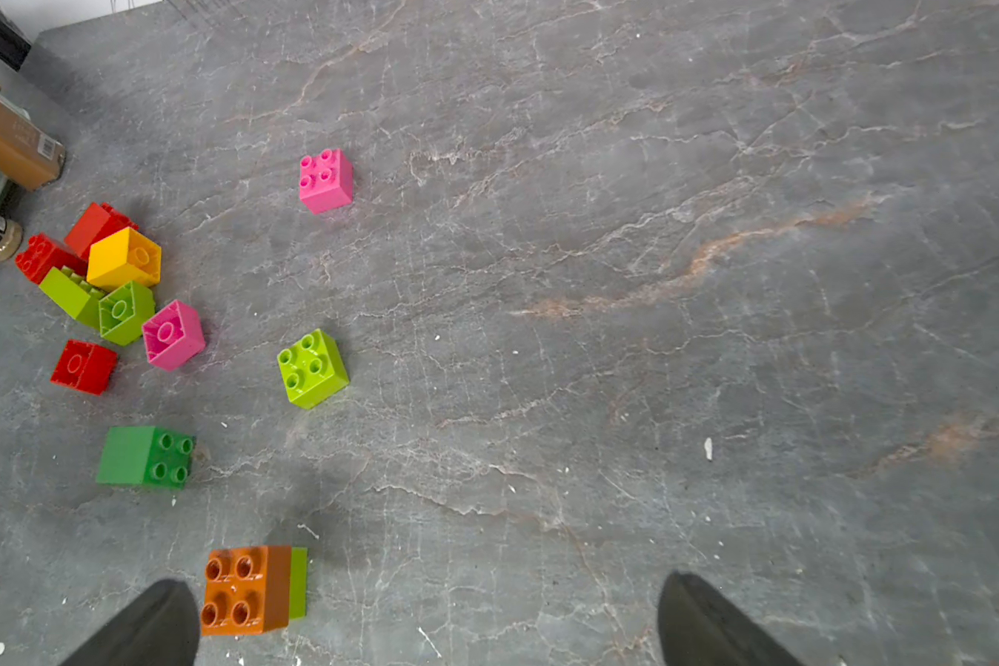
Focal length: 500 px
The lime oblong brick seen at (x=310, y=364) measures 37mm across.
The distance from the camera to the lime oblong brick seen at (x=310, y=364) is 287mm.
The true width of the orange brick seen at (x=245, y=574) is 37mm.
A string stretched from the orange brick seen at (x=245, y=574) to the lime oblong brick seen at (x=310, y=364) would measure 106mm.
